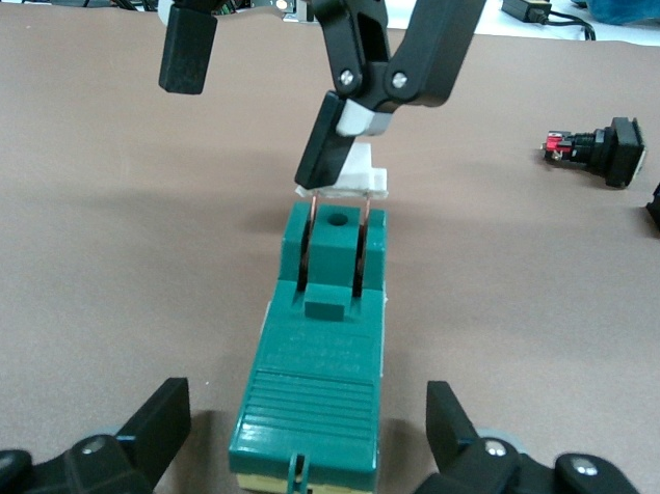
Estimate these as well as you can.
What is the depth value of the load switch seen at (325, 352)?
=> 5.3 inches.
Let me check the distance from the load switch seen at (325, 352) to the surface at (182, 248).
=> 4.7 inches.
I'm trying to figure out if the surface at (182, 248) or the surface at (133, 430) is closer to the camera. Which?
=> The surface at (133, 430).
